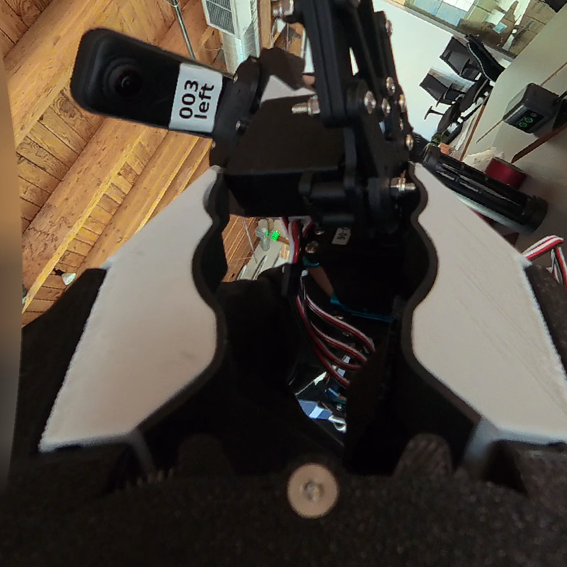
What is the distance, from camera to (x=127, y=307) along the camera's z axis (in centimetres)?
8.6

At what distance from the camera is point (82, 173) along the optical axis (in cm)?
364.3

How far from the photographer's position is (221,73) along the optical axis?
252 mm

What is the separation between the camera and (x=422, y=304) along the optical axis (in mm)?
82

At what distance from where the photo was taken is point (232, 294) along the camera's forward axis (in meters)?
0.300

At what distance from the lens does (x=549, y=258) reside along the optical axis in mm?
486

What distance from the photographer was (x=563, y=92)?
25.97 inches

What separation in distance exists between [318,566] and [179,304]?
49mm

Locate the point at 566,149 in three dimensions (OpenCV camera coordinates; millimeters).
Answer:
(398, -193, 568)

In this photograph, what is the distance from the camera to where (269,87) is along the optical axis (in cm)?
20.5

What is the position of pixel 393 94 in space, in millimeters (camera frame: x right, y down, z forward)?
(30, -53, 113)

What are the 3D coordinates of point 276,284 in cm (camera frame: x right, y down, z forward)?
(-0.6, -0.5, 40.1)

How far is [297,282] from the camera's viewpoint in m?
0.203
